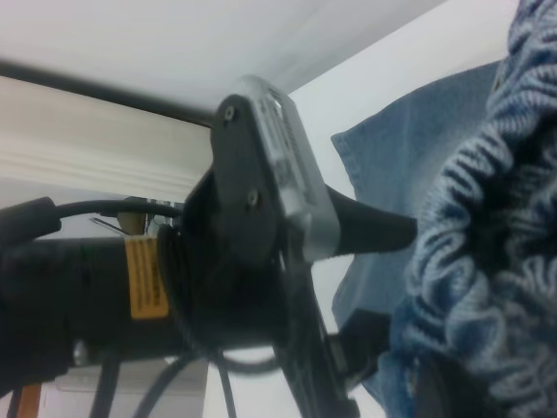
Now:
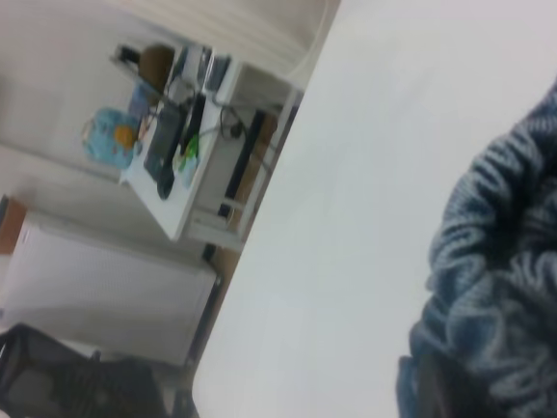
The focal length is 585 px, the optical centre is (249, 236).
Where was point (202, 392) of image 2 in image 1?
out of view
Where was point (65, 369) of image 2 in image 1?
out of view
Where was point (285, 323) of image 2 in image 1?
[245, 400]
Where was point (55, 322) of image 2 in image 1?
out of view
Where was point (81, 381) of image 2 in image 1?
out of view
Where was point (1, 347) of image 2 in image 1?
out of view
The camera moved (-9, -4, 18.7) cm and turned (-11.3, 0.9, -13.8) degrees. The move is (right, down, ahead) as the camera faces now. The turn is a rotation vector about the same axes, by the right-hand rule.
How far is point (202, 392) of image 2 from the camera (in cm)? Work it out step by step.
Match in image 1: out of view, so can't triangulate
Depth ≈ 78.0 cm
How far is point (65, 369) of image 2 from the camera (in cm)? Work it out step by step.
Match in image 1: out of view, so can't triangulate
Depth ≈ 268.3 cm
